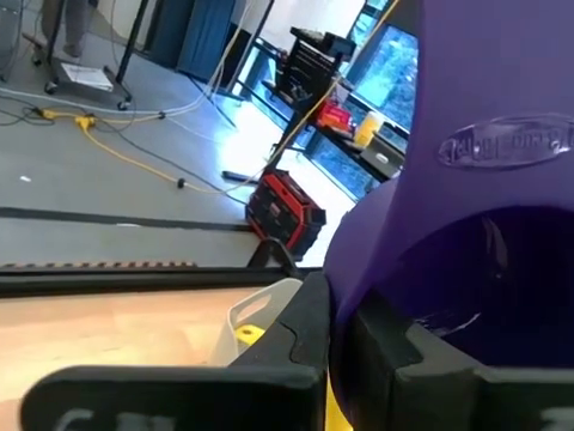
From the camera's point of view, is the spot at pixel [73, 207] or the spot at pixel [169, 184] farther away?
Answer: The spot at pixel [169, 184]
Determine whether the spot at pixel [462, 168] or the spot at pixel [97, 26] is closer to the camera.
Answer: The spot at pixel [462, 168]
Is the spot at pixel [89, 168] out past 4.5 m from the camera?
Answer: No
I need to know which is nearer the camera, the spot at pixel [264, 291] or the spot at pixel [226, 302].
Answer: The spot at pixel [264, 291]
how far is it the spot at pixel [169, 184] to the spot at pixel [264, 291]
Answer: ~2.27 m
